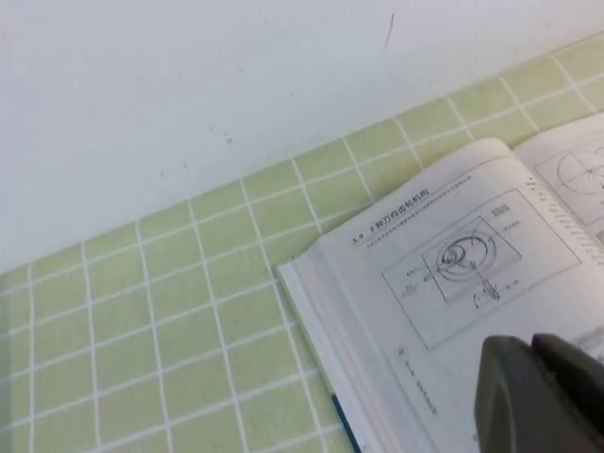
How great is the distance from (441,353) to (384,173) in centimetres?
17.5

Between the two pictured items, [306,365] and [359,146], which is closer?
[306,365]

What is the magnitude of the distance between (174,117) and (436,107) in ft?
0.76

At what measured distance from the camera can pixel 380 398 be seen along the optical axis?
36.0 cm

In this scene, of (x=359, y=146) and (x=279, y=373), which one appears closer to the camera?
(x=279, y=373)

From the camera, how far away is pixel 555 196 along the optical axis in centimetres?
41.9

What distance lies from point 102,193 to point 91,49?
129 millimetres

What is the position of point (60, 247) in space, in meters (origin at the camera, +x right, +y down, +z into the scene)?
(-0.201, 0.011, 0.485)

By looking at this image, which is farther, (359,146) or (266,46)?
(359,146)

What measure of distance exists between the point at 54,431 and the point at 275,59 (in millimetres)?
302

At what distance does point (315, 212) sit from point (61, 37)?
0.22 meters

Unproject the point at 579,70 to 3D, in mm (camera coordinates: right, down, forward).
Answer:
(249, -146, 510)

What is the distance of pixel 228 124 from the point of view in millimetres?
447

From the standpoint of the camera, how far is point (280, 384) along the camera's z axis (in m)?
0.38

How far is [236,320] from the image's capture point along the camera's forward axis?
41.8 cm

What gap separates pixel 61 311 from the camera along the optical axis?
44.9 cm

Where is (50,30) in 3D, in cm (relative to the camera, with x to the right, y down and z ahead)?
(-14.8, -12.2, 34.4)

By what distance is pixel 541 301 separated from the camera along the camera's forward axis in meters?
0.34

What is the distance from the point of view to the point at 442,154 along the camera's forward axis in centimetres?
47.7

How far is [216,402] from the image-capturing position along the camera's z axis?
38.3 cm

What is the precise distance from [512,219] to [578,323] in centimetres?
8.2
